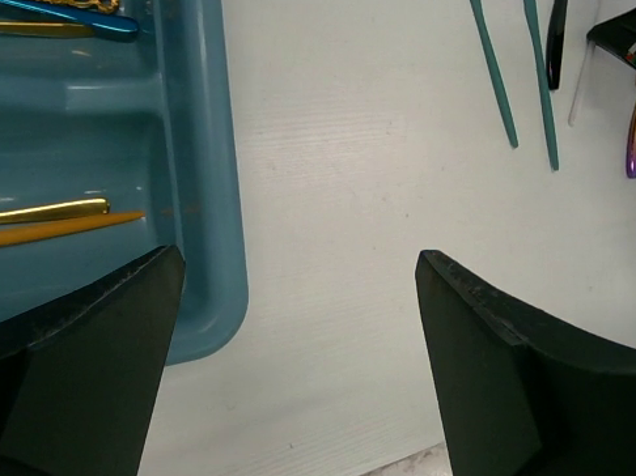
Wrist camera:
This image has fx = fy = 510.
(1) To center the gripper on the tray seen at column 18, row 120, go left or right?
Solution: Left
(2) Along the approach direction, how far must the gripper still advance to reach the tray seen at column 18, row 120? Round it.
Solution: Roughly 11 cm
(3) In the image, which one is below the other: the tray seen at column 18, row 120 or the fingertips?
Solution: The fingertips
